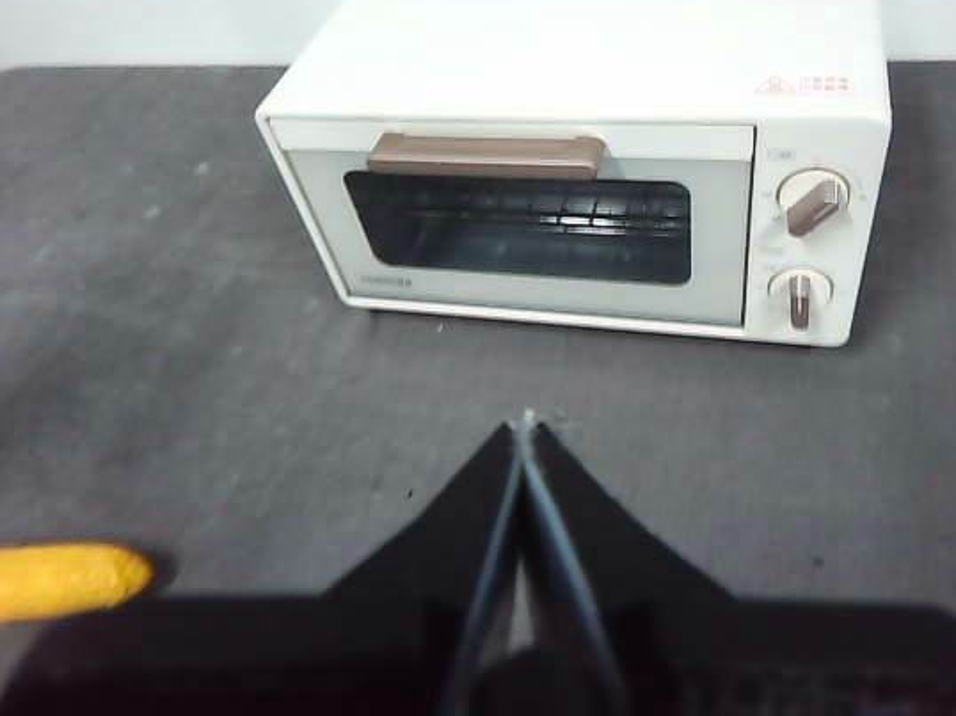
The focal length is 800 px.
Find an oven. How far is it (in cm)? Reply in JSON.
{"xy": [583, 150], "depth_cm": 43.1}
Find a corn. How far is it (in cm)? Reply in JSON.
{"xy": [41, 583], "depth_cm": 46.5}
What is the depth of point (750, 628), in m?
0.056
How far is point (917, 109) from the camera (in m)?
0.711
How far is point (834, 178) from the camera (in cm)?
42.1
